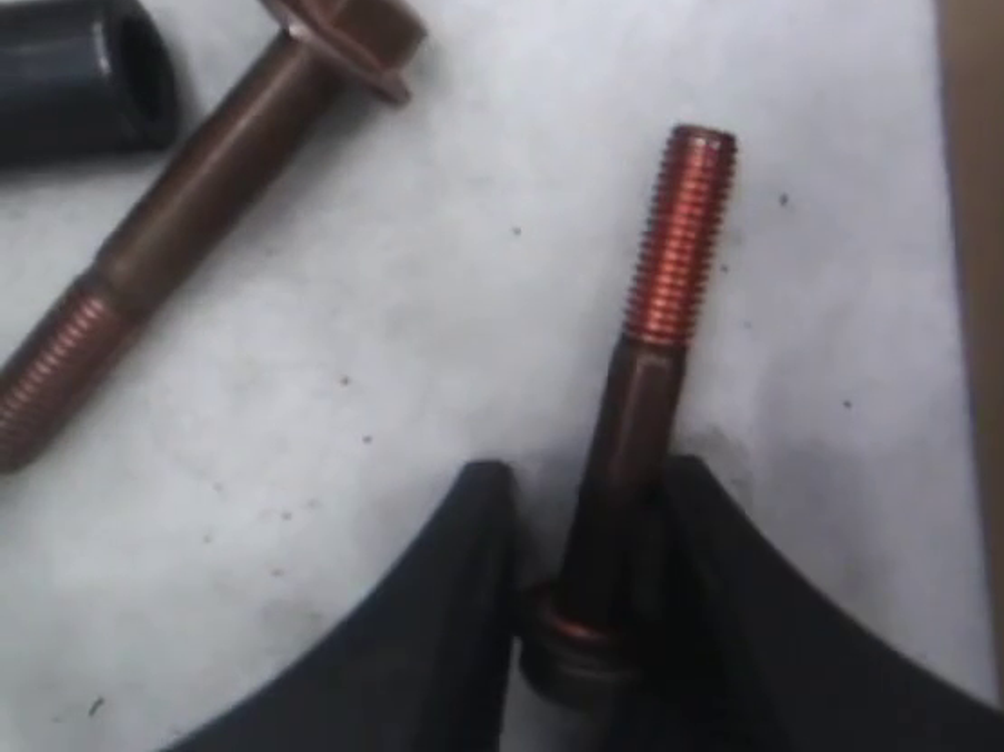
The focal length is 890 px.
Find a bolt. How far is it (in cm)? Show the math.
Pixel: (576, 648)
Edge pixels: (570, 703), (682, 126)
Apparent span = sqrt((682 - 570)^2 + (703 - 126)^2) = 588 px
True span: about 7.0 cm
Depth = focal length * true span / apparent span = 890 * 7.0 / 588 = 10.6 cm
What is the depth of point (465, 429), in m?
0.12
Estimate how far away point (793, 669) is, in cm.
7.1
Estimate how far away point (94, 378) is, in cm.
10.8
